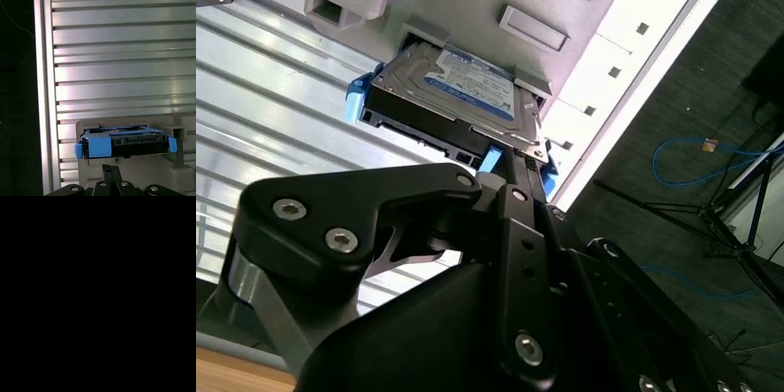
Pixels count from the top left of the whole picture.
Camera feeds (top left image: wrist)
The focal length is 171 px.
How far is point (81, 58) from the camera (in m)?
0.359
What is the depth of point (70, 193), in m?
0.099
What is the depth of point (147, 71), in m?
0.360
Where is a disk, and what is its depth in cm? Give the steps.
Pixel: (124, 143)
Edges: (75, 144), (175, 139)
Size in the image = sqrt((175 - 75)^2 + (144 - 139)^2) = 100 px
Real size ≈ 11.4 cm
Distance = focal length * real size / size in the image = 171 * 11.4 / 100 = 19.5 cm
